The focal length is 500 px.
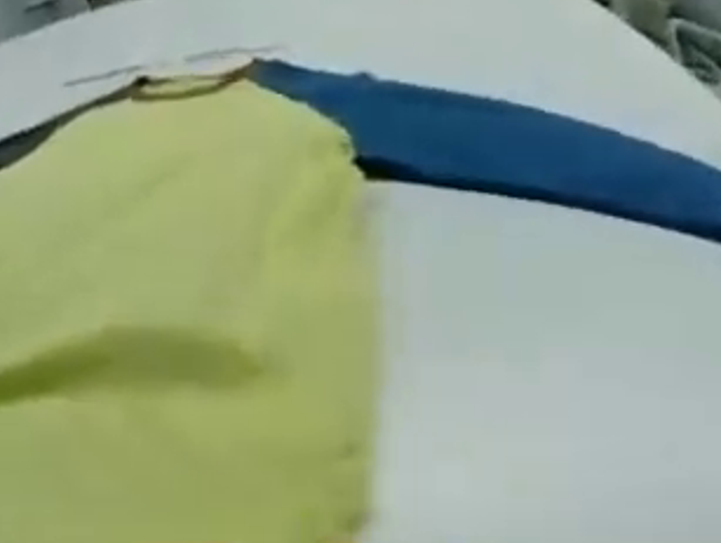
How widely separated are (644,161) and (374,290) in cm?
21.3

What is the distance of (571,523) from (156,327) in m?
0.169

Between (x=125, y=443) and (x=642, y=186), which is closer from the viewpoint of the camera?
(x=125, y=443)

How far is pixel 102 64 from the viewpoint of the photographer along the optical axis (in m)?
0.536

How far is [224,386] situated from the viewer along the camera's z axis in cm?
17.2

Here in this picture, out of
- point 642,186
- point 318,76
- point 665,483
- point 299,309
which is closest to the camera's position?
point 665,483

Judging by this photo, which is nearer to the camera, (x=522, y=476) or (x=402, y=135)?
(x=522, y=476)

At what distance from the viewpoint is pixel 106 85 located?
466 millimetres

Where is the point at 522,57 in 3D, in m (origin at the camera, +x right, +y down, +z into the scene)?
(0.159, -0.201, 0.425)

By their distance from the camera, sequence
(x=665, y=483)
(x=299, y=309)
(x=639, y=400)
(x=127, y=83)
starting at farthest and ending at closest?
1. (x=127, y=83)
2. (x=299, y=309)
3. (x=639, y=400)
4. (x=665, y=483)

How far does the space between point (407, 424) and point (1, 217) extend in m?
0.291

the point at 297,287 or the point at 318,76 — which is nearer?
the point at 297,287

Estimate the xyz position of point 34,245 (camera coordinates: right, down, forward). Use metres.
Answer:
(-0.186, -0.019, 0.243)

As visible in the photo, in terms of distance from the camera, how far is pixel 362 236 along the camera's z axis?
0.757 feet

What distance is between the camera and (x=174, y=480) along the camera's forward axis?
146 mm

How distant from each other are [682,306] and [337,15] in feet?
1.721

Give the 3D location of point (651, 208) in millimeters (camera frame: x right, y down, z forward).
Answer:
(170, -40, 253)

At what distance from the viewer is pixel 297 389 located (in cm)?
17.0

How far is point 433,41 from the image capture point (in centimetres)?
46.1

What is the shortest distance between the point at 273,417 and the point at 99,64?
1.907 ft

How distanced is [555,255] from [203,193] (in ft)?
0.602

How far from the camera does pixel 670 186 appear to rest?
0.856 ft

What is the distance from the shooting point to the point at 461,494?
0.466 feet
